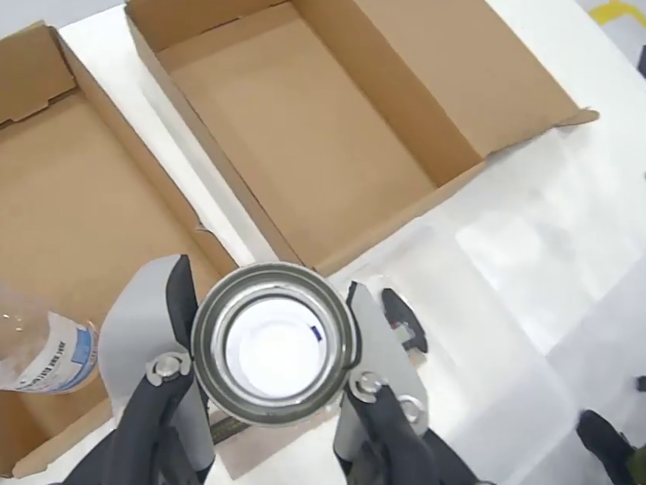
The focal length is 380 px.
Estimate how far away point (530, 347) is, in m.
0.28
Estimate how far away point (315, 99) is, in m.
0.42
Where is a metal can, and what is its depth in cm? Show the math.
Position in the image: (273, 333)
Edges: (209, 397), (334, 290)
Span in pixels = √((334 − 209)² + (397 − 290)²) = 165 px
True span ≈ 4.7 cm
Depth = focal length × true span / span in pixels = 380 × 4.7 / 165 = 10.8 cm
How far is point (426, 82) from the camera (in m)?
0.37
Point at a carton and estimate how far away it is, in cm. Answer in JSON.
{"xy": [346, 80], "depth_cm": 43.2}
